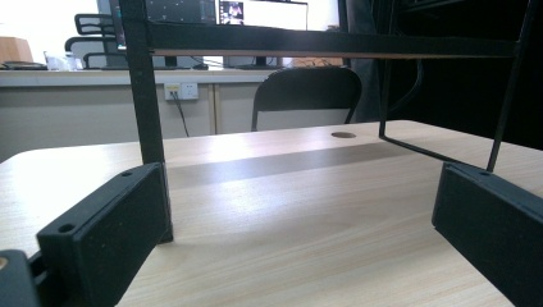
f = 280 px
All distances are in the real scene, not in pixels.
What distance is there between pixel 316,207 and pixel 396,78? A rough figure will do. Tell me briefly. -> Looks like 1.53 m.
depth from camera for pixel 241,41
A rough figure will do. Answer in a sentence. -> It's about 0.23 m away.
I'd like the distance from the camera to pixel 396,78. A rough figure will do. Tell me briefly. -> Somewhere near 1.60 m.
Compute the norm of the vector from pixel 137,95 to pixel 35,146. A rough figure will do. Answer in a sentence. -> My estimate is 1.48 m.
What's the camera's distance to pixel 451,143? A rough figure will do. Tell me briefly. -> 0.58 m, roughly.
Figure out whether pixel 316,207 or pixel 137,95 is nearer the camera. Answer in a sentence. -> Pixel 137,95 is closer.
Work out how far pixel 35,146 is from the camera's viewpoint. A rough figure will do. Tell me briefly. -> Somewhere near 1.31 m.
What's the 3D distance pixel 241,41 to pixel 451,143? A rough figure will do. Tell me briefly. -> roughly 0.54 m
